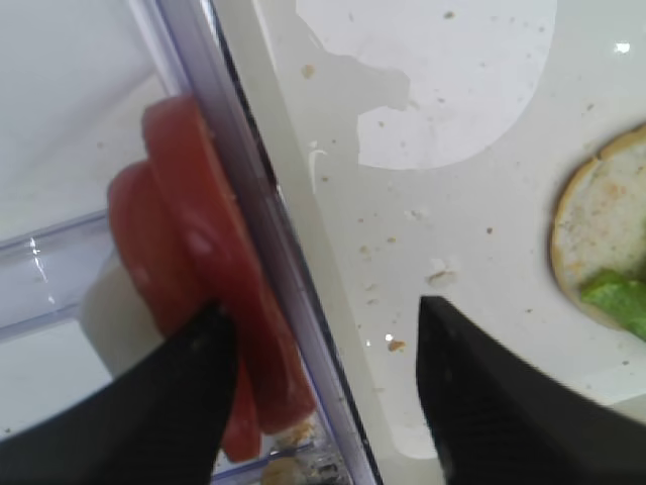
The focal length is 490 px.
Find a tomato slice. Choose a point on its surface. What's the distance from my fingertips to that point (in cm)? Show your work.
Where the fingertips would meet: at (328, 333), depth: about 12.1 cm
Tomato slice: at (198, 196), depth: about 10.2 cm
Ahead = object depth - fingertip depth = 10.2 - 12.1 = -1.9 cm
Right of the fingertips: about -2.7 cm
Down from the fingertips: about -3.3 cm
Distance = sqrt(ahead^2 + right^2 + down^2) = sqrt((-1.9)^2 + (-2.7)^2 + (-3.3)^2) = 4.7 cm
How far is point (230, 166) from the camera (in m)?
0.159
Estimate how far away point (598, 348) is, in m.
0.217
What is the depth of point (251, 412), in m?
0.130
